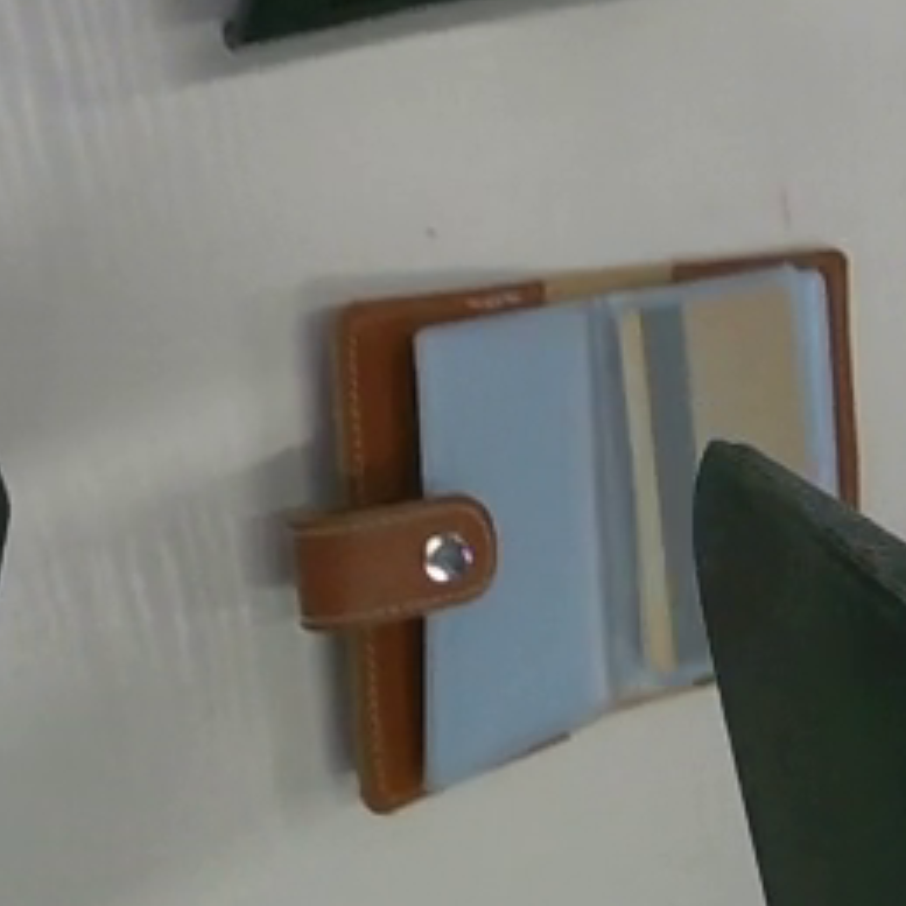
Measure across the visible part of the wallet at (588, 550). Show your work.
True size ≈ 9.9 cm
Endpoints: (552, 277), (609, 707)
Size in the image = √((609 - 552)² + (707 - 277)²) = 434 px
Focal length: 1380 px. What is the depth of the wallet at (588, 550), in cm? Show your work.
Depth = focal length · true size / size in the image = 1380 · 9.9 / 434 = 31.5 cm
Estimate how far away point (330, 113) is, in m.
0.279
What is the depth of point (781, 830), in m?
0.113
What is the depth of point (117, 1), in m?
0.255
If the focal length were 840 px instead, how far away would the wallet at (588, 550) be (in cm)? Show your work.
Depth = focal length · true size / size in the image = 840 · 9.9 / 434 = 19.2 cm
